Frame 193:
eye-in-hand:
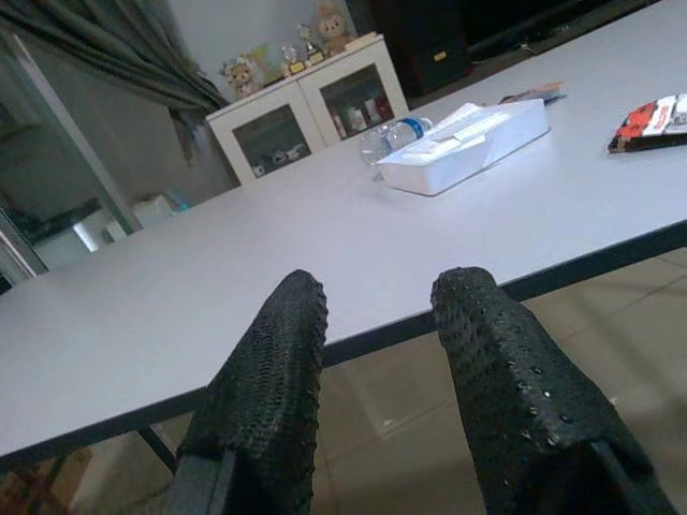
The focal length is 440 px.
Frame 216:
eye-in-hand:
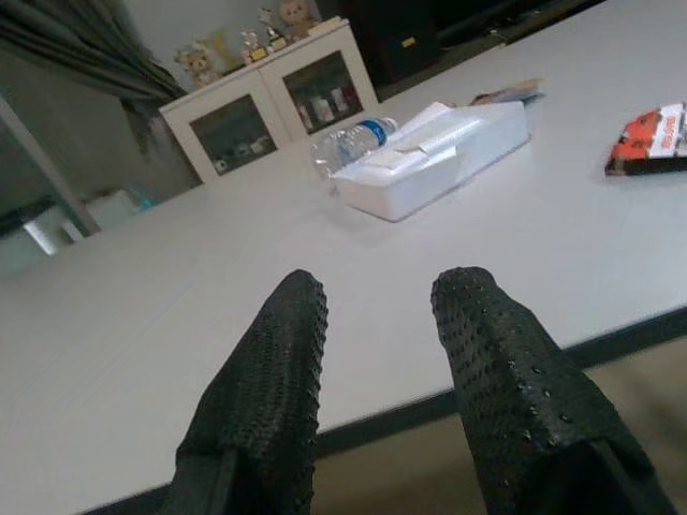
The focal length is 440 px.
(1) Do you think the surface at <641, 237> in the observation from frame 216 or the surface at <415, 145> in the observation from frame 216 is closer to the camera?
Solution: The surface at <641, 237> in the observation from frame 216.
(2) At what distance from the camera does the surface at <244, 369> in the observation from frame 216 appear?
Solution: 6.7 cm.
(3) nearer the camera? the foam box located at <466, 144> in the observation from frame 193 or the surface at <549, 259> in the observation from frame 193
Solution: The surface at <549, 259> in the observation from frame 193.
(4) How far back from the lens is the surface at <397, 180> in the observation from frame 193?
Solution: 45.9 cm.
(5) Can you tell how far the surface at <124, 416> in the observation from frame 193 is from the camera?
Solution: 29.8 cm.
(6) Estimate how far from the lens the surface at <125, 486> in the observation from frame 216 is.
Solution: 21.6 cm.
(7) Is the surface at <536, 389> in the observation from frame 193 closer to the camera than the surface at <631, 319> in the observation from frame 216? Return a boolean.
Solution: True
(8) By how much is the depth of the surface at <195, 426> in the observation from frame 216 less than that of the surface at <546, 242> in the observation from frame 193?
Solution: 20.9 cm.
